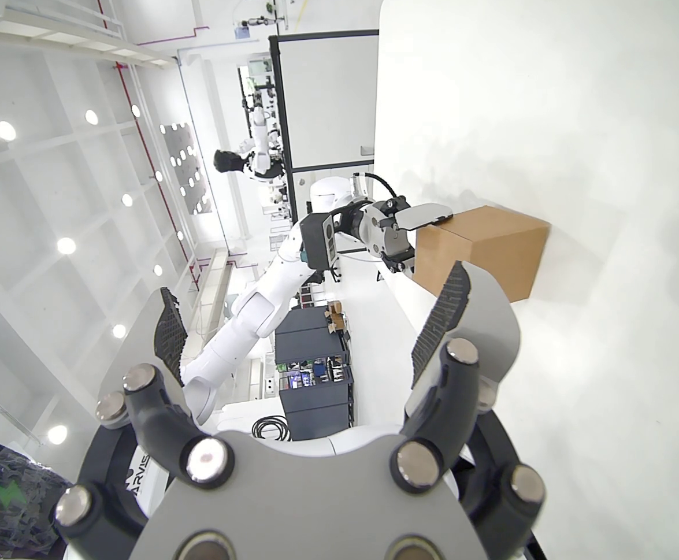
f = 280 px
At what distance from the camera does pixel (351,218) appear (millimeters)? ~412 mm.
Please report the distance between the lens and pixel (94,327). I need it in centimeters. ~366.8 cm.
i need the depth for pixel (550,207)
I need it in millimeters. ~252 mm.
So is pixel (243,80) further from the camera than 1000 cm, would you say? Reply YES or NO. NO.
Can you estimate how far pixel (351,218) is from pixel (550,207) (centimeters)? ~23.9 cm.
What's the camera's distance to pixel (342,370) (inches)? ~167.3 in.
